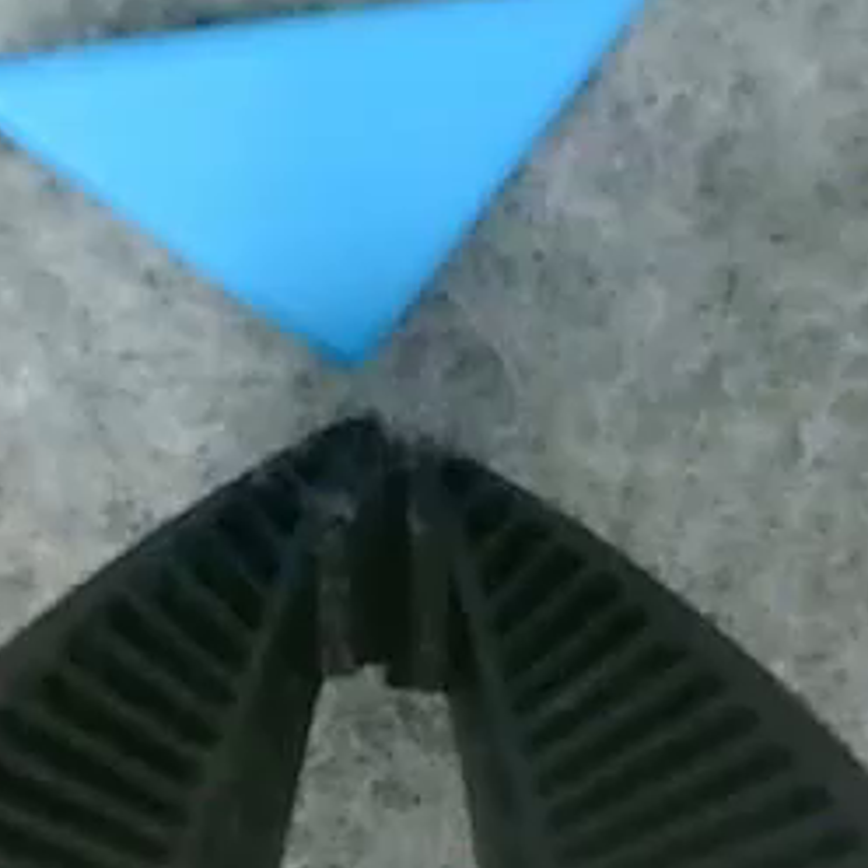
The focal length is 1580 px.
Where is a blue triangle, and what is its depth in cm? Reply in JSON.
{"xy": [309, 159], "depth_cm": 10.6}
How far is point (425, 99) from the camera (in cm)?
10.6
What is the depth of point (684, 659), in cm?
9.8
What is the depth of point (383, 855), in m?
0.125
